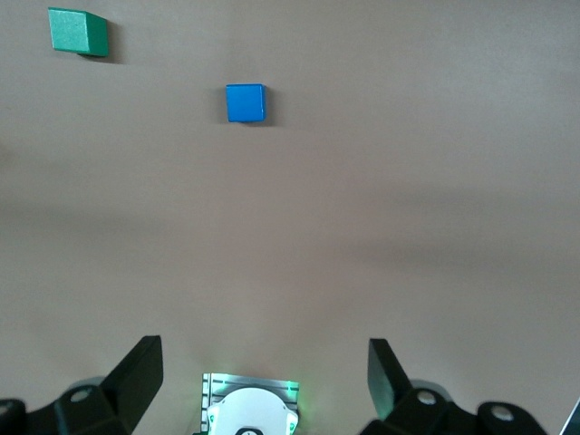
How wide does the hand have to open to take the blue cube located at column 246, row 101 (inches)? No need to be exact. 2 inches
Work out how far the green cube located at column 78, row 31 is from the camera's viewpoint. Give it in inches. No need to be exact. 18 inches
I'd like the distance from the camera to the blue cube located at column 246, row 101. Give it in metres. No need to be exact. 0.48 metres
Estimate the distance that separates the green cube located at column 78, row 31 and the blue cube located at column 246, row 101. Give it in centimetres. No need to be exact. 23 centimetres
